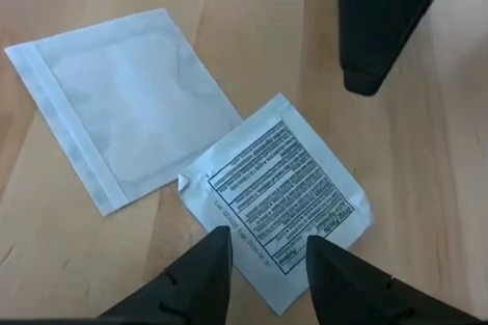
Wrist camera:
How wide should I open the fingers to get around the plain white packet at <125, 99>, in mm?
About 59 mm across.
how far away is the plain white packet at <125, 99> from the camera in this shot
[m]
Depth: 0.114 m.
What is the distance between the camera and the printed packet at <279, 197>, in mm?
Somewhere near 118 mm.
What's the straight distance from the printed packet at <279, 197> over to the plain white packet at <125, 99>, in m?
It's about 0.063 m.
